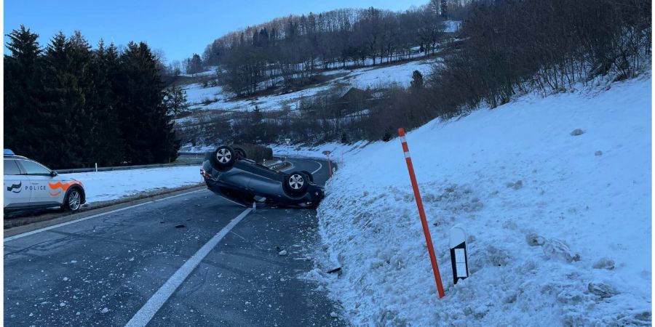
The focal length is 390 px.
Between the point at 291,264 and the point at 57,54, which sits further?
the point at 57,54

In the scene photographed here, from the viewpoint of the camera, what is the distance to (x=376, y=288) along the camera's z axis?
4523 mm

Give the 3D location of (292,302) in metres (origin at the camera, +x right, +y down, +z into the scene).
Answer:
(-0.41, 1.63, 4.54)

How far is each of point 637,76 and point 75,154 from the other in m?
34.1

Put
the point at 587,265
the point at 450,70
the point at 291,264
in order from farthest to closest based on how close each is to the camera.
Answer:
1. the point at 450,70
2. the point at 291,264
3. the point at 587,265

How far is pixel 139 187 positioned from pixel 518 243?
620 inches

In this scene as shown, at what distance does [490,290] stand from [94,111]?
118ft

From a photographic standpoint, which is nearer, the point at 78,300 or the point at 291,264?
the point at 78,300

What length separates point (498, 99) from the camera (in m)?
15.4

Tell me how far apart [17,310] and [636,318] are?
5.61m

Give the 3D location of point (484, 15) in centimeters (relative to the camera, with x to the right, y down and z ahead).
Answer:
(660, -623, 1630)

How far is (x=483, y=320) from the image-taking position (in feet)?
10.8

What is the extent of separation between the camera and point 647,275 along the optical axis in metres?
2.96

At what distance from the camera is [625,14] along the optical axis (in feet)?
31.2

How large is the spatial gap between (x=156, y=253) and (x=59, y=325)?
2526mm

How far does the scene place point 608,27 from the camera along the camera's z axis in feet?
32.7

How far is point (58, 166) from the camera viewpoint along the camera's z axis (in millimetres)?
29719

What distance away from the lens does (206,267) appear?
566 centimetres

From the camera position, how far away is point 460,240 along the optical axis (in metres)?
3.53

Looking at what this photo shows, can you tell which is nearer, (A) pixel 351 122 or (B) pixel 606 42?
(B) pixel 606 42

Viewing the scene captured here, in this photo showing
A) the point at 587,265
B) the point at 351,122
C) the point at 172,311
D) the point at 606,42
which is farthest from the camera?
the point at 351,122

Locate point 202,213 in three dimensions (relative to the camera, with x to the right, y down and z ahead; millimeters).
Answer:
(-3312, 1323, 10273)

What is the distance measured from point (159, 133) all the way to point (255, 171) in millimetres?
31270
